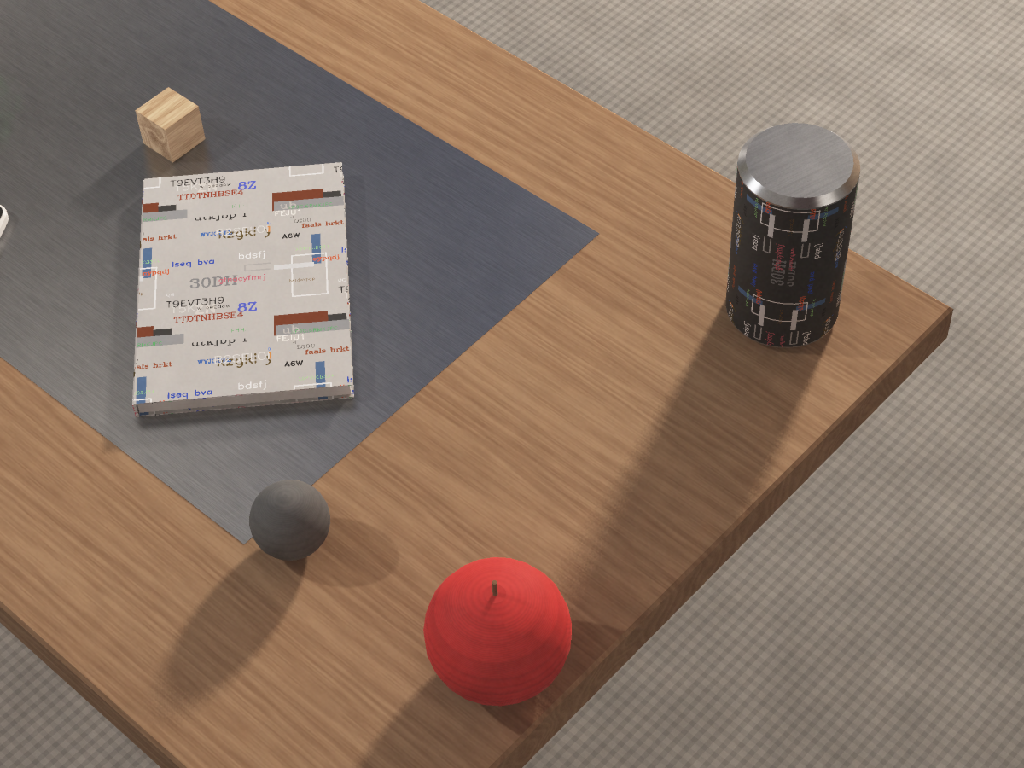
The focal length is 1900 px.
I need the actual distance from the can seen at 790,234 to the cube seen at 170,125, not the on-screen one.
Answer:
They're about 41.2 centimeters apart.
At what distance from the camera does the book seen at 242,291 appear?
Answer:
Around 112.6 centimeters.
How far back from the lens is the ball seen at 289,520?
Answer:
About 98.7 centimeters from the camera.
What distance is the cube seen at 170,125 from the camera at?
Answer:
The depth is 119.6 centimeters.
Estimate the camera's range to the can seen at 790,234.
Answer:
102.4 centimeters or so.
For this image, determine the depth of the spot at 231,321.
Answer:
It's 111.2 centimeters away.
